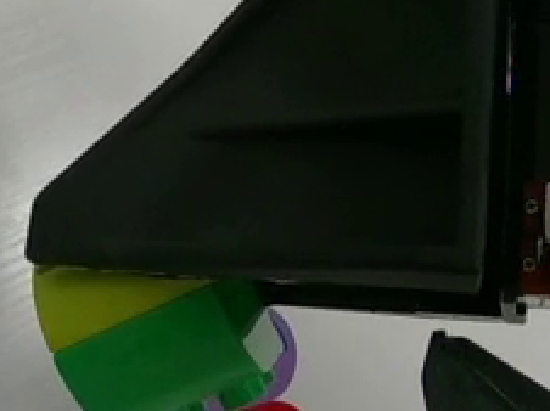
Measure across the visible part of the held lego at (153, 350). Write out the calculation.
True size: about 3.5 cm
Edges: (49, 350), (249, 350)
Size in pixels = 249 - 49 = 200 px
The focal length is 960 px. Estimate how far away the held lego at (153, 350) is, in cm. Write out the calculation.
Depth = focal length * true size / size in pixels = 960 * 3.5 / 200 = 16.8 cm
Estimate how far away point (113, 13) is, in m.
0.388
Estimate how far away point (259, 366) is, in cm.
17.5
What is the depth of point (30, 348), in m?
0.343
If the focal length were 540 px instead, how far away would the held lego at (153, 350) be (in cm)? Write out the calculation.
Depth = focal length * true size / size in pixels = 540 * 3.5 / 200 = 9.4 cm
